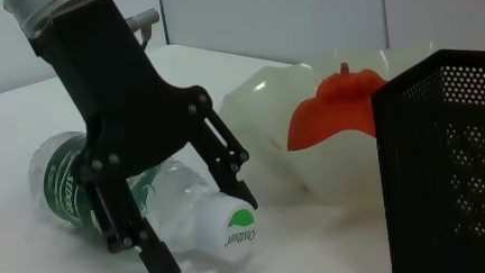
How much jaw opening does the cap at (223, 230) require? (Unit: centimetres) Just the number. 3.4
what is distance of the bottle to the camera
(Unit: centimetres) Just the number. 37.9
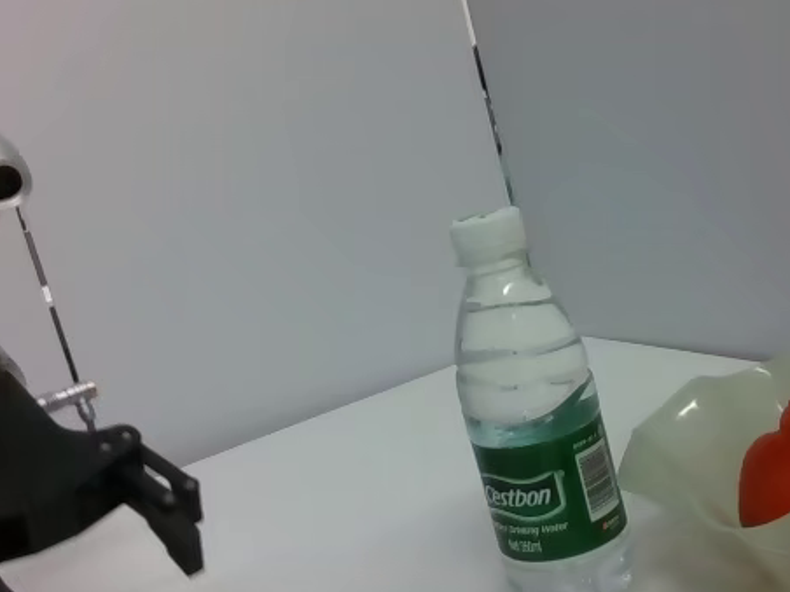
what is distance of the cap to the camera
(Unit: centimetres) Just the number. 43.8
